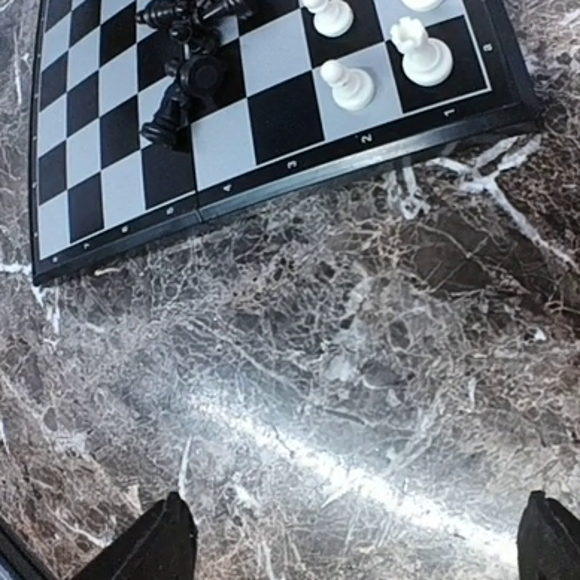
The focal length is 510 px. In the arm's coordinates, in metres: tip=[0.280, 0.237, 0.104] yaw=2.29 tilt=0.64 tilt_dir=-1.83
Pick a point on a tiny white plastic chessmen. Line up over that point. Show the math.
Tiny white plastic chessmen: at (333, 20)
Spot straight below the gripper: (456, 427)
Offset right in the picture ≈ -0.036 m
Offset up in the picture ≈ 0.154 m
Picture right, in the arm's axes = (cos(yaw), sin(yaw)) = (cos(2.29), sin(2.29)) = (-0.659, 0.752)
Picture up, in the arm's axes = (-sin(yaw), cos(yaw)) = (-0.752, -0.659)
Move = offset right · picture right + offset up · picture up = -0.036 · (-0.659, 0.752) + 0.154 · (-0.752, -0.659) = (-0.092, -0.129) m
Target = tip + move = (0.280, 0.237) + (-0.092, -0.129) = (0.188, 0.108) m
Distance to move = √((-0.092)² + (-0.129)²) = 0.158 m
Lined up already (within 0.02 m)? 0.158 ≥ 0.02, so no
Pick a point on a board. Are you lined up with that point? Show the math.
Board: at (111, 191)
Spot straight below the gripper: (456, 427)
Offset right in the picture ≈ -0.165 m
Offset up in the picture ≈ 0.103 m
Picture right, in the arm's axes = (cos(yaw), sin(yaw)) = (cos(2.29), sin(2.29)) = (-0.659, 0.752)
Picture up, in the arm's axes = (-sin(yaw), cos(yaw)) = (-0.752, -0.659)
Move = offset right · picture right + offset up · picture up = -0.165 · (-0.659, 0.752) + 0.103 · (-0.752, -0.659) = (0.031, -0.192) m
Target = tip + move = (0.280, 0.237) + (0.031, -0.192) = (0.311, 0.045) m
Distance to move = √(0.031² + (-0.192)²) = 0.194 m
Lined up (within 0.02 m)? 0.194 ≥ 0.02, so no
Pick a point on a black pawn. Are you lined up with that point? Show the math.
Black pawn: at (237, 0)
Spot straight below the gripper: (456, 427)
Offset right in the picture ≈ -0.079 m
Offset up in the picture ≈ 0.174 m
Picture right, in the arm's axes = (cos(yaw), sin(yaw)) = (cos(2.29), sin(2.29)) = (-0.659, 0.752)
Picture up, in the arm's axes = (-sin(yaw), cos(yaw)) = (-0.752, -0.659)
Move = offset right · picture right + offset up · picture up = -0.079 · (-0.659, 0.752) + 0.174 · (-0.752, -0.659) = (-0.079, -0.174) m
Target = tip + move = (0.280, 0.237) + (-0.079, -0.174) = (0.201, 0.063) m
Distance to move = √((-0.079)² + (-0.174)²) = 0.191 m
Lined up (within 0.02 m)? 0.191 ≥ 0.02, so no
